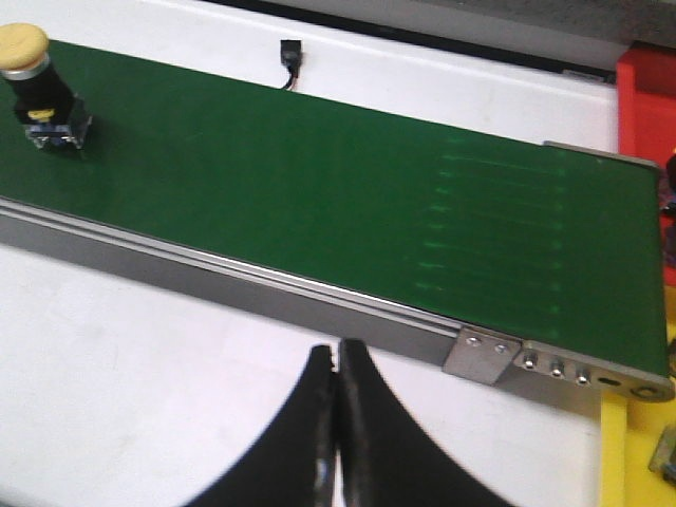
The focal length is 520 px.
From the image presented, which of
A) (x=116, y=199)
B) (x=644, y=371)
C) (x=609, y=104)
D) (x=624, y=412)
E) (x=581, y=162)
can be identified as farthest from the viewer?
(x=609, y=104)

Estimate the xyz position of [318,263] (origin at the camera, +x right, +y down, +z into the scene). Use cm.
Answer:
(-1.0, 1.3, 31.0)

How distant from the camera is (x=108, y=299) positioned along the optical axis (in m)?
0.38

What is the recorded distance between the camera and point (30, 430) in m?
0.33

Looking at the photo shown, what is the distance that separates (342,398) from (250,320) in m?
0.28

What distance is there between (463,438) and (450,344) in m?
0.06

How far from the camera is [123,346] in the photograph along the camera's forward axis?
0.35 m

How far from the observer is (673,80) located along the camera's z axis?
0.47 m

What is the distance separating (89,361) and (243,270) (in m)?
0.13

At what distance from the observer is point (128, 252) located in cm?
33.8

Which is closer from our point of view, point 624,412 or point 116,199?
point 624,412

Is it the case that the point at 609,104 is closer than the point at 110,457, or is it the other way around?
the point at 110,457

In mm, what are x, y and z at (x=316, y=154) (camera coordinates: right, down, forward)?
(-13, -59, 356)

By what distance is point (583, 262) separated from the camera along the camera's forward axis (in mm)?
313

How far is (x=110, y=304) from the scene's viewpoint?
372mm

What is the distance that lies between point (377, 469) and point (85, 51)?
1.439ft

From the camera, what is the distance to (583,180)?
347mm
